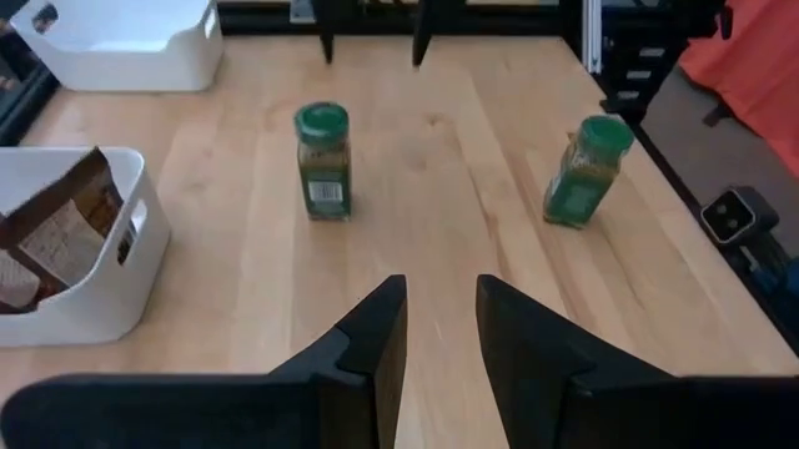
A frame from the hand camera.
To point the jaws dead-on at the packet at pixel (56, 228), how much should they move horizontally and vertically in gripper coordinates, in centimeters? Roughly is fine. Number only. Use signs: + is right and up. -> [-23, -3]
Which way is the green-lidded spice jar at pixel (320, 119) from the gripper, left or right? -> left
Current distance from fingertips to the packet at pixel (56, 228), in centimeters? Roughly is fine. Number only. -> 27
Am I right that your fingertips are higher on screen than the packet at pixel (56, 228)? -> no
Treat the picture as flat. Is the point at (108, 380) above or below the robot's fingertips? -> below
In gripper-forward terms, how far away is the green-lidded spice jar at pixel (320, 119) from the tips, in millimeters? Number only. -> 238
